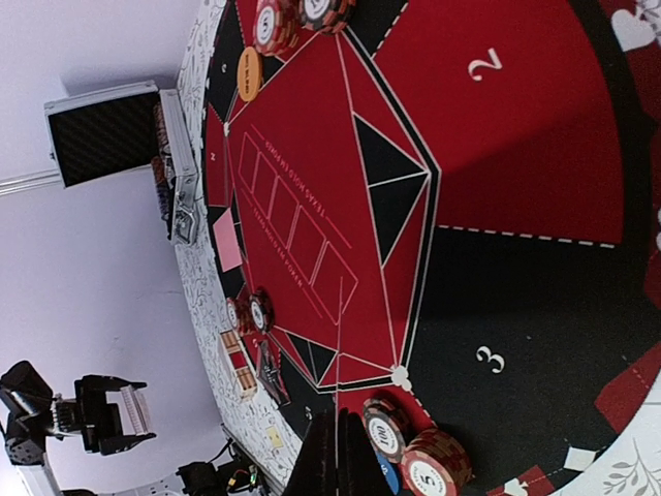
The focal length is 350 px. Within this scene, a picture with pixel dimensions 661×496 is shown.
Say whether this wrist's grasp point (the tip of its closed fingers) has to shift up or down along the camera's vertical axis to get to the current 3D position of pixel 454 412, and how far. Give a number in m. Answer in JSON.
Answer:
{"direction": "down", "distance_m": 0.029}

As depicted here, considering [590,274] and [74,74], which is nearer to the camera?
[590,274]

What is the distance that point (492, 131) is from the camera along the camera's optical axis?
11.5 cm

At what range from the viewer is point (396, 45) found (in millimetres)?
142

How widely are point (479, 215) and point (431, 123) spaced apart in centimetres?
4.3

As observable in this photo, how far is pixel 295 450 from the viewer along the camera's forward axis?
36.4 centimetres

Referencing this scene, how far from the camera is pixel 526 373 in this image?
119 millimetres

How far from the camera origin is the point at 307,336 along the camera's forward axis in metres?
0.270

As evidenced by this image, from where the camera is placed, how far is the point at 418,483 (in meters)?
0.159

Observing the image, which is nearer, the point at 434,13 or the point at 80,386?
the point at 434,13

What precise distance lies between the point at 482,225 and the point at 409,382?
0.321ft

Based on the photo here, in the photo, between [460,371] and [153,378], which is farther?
[153,378]

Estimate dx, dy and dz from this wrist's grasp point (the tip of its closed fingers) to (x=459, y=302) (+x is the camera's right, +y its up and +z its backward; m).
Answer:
(0.053, 0.029, -0.050)

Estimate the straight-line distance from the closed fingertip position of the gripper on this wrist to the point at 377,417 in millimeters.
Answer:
113

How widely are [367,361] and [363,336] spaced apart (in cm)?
1.7

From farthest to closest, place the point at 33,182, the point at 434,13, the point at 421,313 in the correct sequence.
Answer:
the point at 33,182, the point at 421,313, the point at 434,13

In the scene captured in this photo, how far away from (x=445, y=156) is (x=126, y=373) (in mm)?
896

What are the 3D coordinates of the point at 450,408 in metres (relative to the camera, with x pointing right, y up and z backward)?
(0.058, -0.080, -0.155)

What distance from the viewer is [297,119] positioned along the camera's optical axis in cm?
22.3

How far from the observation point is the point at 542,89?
9.4 cm

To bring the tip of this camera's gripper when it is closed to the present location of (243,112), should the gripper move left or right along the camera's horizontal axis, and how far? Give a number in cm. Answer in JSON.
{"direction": "left", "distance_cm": 8.3}

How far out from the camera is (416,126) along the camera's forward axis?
5.66 inches

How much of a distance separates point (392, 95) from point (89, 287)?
2.867 ft

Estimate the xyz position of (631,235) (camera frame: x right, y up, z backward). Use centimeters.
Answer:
(9.0, 0.3, -8.0)

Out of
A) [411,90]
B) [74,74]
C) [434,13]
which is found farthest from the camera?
[74,74]

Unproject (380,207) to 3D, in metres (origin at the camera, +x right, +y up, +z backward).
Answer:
(0.024, 0.019, -0.173)

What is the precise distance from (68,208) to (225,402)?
0.623m
